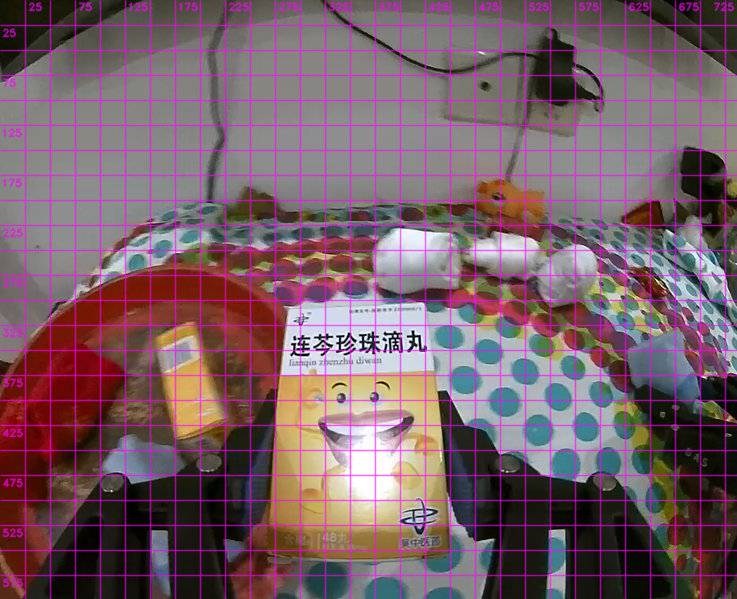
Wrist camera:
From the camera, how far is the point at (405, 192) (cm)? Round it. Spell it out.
Forty centimetres

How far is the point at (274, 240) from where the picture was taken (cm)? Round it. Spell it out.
Thirty-six centimetres

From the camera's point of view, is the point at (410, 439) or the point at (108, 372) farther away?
The point at (108, 372)

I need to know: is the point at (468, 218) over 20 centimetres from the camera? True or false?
True

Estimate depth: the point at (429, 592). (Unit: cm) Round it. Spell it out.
Thirteen centimetres

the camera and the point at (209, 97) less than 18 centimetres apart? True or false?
False

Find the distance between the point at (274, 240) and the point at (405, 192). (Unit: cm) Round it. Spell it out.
Seventeen centimetres

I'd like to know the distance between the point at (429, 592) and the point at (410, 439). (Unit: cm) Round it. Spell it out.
Thirteen centimetres

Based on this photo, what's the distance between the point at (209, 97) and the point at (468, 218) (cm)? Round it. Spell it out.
Thirty-three centimetres

